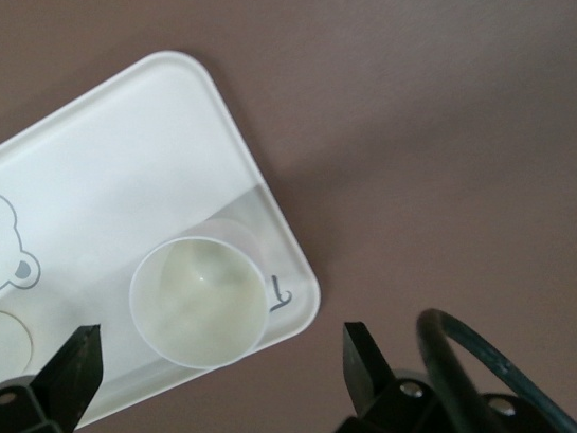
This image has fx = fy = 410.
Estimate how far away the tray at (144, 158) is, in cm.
31.3
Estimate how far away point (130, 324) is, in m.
0.320
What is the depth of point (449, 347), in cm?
10.0
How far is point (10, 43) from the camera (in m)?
0.298
